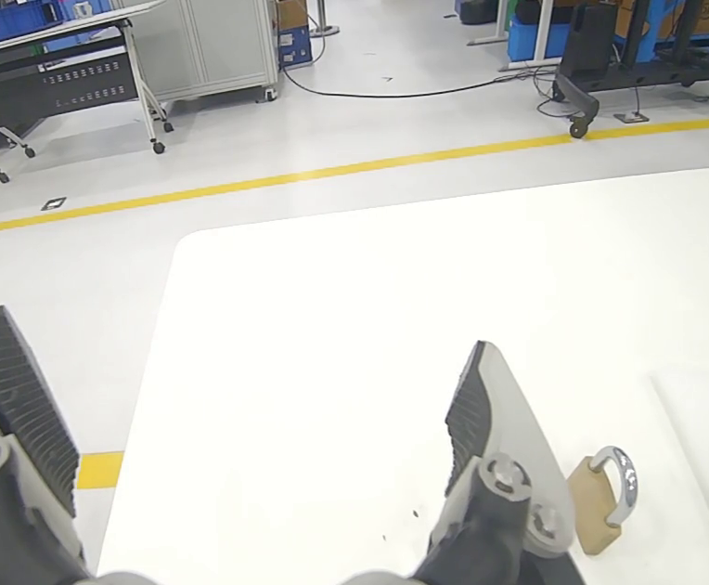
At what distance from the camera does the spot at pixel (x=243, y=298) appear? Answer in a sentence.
The image puts the spot at pixel (x=243, y=298) at a depth of 431 mm.
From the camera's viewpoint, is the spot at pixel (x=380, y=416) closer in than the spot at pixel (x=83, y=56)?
yes
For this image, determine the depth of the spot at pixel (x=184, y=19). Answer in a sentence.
Relative to the camera, the spot at pixel (x=184, y=19) sits at a depth of 2707 mm.
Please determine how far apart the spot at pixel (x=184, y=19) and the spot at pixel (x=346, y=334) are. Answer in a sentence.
The spot at pixel (x=346, y=334) lies at a distance from the spot at pixel (x=184, y=19) of about 3092 mm.
